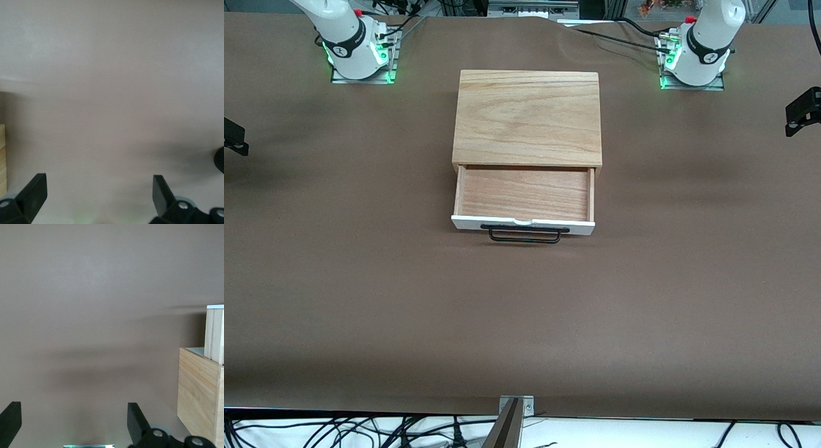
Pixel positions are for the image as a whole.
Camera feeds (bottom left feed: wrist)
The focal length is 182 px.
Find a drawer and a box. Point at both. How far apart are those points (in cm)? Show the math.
Drawer: pixel (217, 336), depth ≈ 43.6 cm
Box: pixel (201, 401), depth ≈ 47.9 cm
Gap in the image plane ≈ 17.5 cm
Depth gap = 47.9 - 43.6 = 4.3 cm
Straight-line distance = sqrt(gap in the image plane^2 + depth gap^2) = sqrt(17.5^2 + 4.3^2) = 18.0 cm
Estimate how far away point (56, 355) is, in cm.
60.6
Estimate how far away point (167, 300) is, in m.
0.571
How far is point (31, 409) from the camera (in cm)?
63.9
